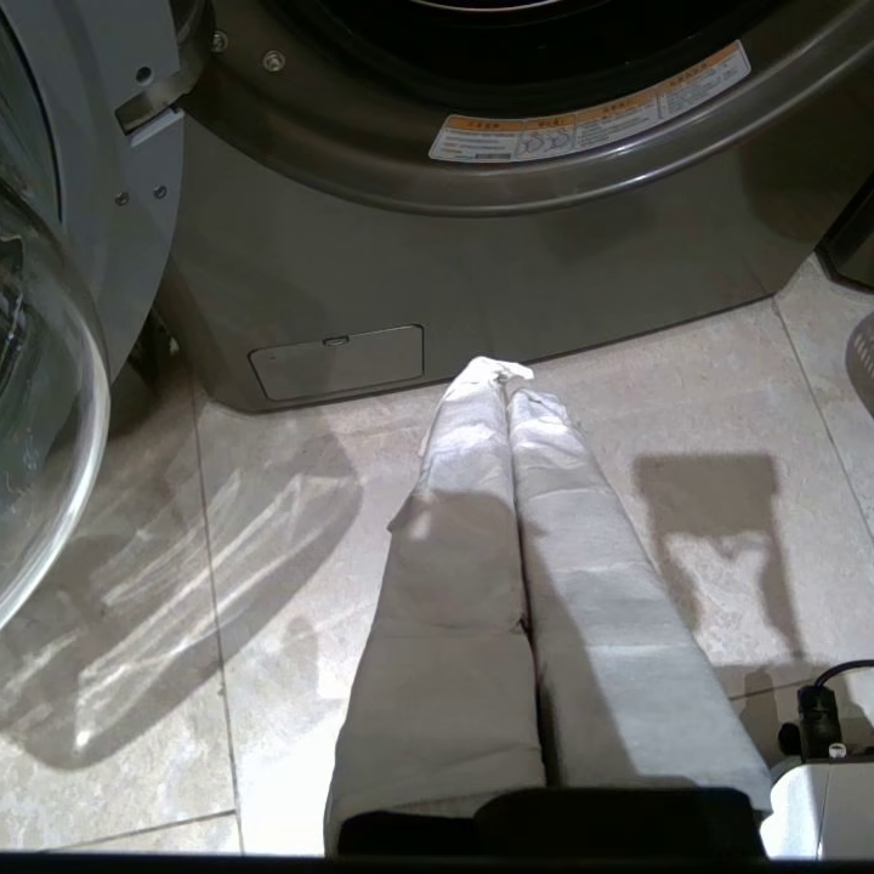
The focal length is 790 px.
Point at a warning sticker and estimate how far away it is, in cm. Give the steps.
Position in the image: (476, 141)
Endpoints: (429, 155), (748, 73)
Size in pixels = sqrt((748 - 429)^2 + (155 - 73)^2) = 329 px
Physical size ≈ 23.6 cm
Depth = focal length * physical size / size in pixels = 790 * 23.6 / 329 = 56.7 cm
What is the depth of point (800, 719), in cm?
69.3
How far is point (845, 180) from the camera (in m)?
0.691
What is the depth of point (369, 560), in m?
0.780
